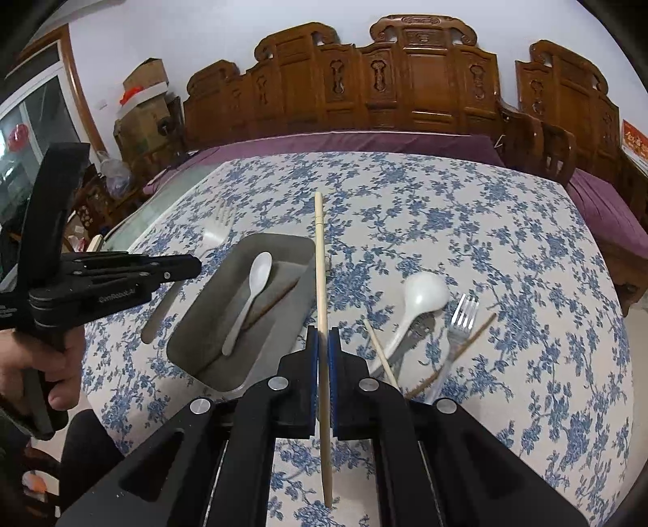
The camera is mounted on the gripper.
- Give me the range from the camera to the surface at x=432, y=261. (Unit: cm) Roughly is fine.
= 32
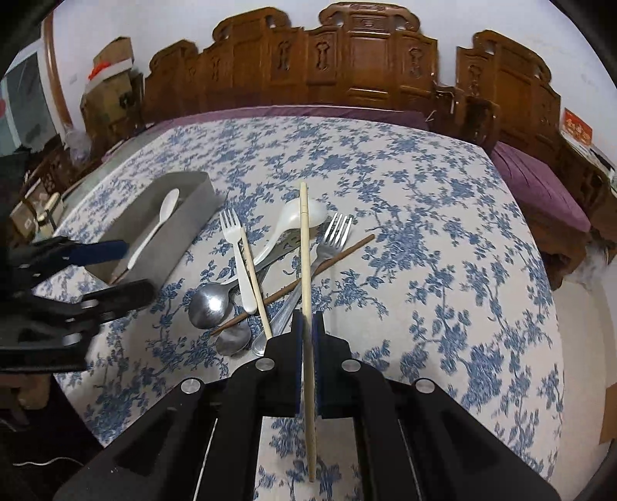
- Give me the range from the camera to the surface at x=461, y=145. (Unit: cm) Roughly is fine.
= 47
